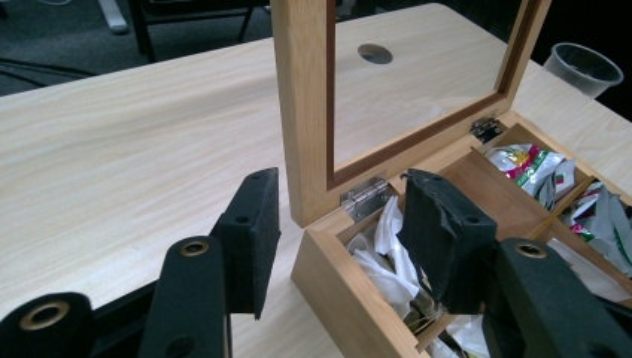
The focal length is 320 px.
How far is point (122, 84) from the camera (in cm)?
32.8
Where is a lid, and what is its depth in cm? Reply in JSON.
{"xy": [394, 76], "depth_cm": 18.4}
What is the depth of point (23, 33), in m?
1.28
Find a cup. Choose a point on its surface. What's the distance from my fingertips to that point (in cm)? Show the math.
Where the fingertips would meet: pixel (343, 200), depth ≈ 11.4 cm
Cup: pixel (598, 75), depth ≈ 33.7 cm
Forward = object depth - fingertip depth = 33.7 - 11.4 = 22.3 cm
Right of the fingertips ≈ 28.6 cm
Down from the fingertips ≈ -11.6 cm
Total distance = sqrt(forward^2 + right^2 + down^2) = sqrt(22.3^2 + 28.6^2 + (-11.6)^2) = 38.1 cm
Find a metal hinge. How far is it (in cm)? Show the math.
Position in the image: (365, 199)
Opposite edges: (360, 184), (375, 210)
Apparent size = sqrt((375 - 360)^2 + (210 - 184)^2) = 30 px
Actual size ≈ 1.8 cm
Distance = focal length * actual size / apparent size = 320 * 1.8 / 30 = 19.2 cm
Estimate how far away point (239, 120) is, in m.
0.33
